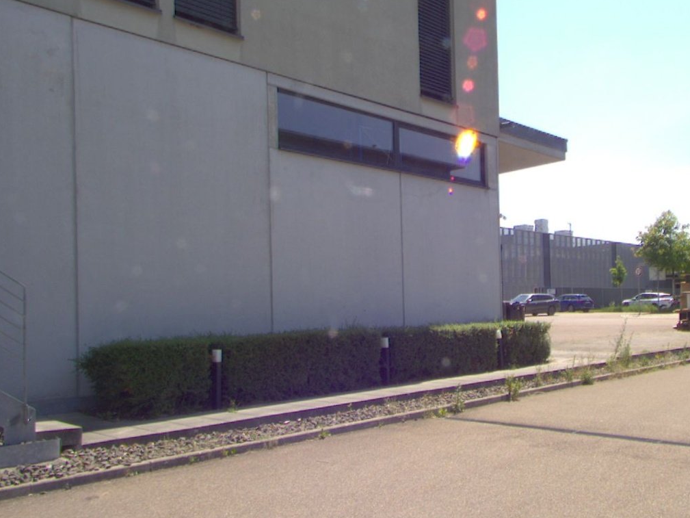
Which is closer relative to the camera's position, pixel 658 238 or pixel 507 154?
pixel 507 154

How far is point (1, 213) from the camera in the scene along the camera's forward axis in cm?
846

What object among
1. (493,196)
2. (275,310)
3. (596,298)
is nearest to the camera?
(275,310)

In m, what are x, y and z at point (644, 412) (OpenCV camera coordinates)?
(3.89, 1.91, 8.26)

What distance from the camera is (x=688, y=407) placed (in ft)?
27.8

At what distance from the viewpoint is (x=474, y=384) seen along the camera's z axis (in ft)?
33.7

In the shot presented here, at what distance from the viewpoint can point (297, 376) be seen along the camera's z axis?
30.9ft

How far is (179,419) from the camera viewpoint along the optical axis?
7.73 meters

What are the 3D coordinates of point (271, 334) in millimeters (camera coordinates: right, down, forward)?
(-969, 987, 9179)

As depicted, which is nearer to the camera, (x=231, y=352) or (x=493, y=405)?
(x=231, y=352)

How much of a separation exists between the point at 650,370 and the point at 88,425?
10.5 m

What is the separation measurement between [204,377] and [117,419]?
117cm

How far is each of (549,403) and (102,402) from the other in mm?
6073

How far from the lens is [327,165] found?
38.0 feet

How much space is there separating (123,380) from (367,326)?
3745 millimetres

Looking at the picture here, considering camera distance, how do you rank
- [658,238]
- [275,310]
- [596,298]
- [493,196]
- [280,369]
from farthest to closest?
[596,298] > [658,238] > [493,196] > [275,310] > [280,369]

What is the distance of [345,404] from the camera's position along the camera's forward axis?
8608 millimetres

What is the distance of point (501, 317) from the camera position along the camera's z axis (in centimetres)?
1440

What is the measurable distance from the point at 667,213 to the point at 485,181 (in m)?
36.3

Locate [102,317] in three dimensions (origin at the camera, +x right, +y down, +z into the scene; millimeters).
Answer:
(-3087, 740, 9077)

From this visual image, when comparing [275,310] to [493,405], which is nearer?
[493,405]

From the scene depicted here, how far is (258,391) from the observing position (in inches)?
356

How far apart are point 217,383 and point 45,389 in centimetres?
203
